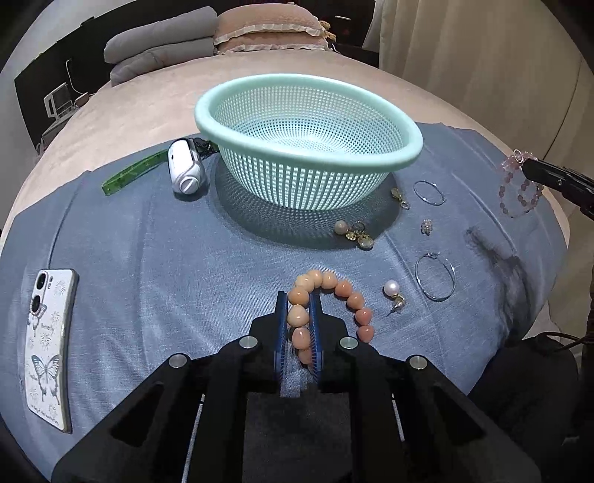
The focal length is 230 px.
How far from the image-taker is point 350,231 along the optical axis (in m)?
0.189

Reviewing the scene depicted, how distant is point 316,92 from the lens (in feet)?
0.801

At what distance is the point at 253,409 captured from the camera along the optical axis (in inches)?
4.28

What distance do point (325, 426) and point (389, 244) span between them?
5.92 inches

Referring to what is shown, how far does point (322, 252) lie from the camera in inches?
6.96

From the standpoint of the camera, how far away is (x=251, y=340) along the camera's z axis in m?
0.079

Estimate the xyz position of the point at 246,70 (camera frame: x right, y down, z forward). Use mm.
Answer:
(-148, -513, 535)

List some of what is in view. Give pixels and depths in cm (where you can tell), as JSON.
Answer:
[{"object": "pearl earring", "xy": [392, 288], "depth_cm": 15.5}, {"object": "orange bead bracelet", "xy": [349, 294]}, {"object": "blue cloth", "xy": [186, 260], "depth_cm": 16.3}, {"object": "green ruler", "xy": [134, 173], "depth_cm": 21.2}, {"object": "mint green basket", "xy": [308, 112], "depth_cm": 26.3}, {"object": "butterfly case", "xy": [48, 346]}]

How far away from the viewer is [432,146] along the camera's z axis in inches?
12.32

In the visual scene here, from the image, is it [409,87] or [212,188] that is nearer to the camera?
[212,188]

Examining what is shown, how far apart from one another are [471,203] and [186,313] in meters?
0.343

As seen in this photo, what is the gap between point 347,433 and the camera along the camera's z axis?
10.3 cm

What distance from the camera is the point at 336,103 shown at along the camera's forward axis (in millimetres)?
247

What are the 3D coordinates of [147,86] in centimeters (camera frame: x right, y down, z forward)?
(-50.6, -52.7, 51.8)

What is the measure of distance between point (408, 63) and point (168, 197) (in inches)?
67.20

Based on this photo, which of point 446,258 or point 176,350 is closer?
point 176,350

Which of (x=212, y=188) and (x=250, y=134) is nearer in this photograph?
(x=212, y=188)

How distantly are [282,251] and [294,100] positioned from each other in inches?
7.94
